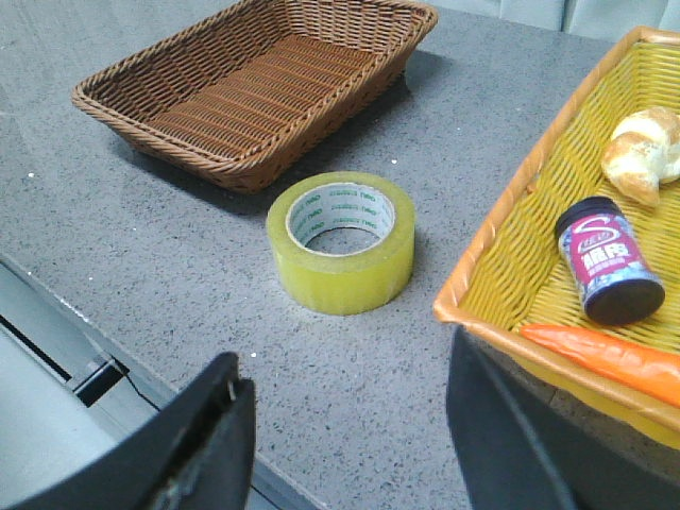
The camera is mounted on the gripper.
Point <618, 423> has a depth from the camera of 31.2 centimeters.
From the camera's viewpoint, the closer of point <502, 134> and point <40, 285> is point <40, 285>.
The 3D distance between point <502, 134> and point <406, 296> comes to 23.1 centimeters.
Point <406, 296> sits 39.3 centimeters from the camera.
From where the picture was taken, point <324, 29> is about 66.9 centimeters away.
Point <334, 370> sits 35.2 centimeters from the camera.
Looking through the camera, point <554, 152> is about 41.4 centimeters away.
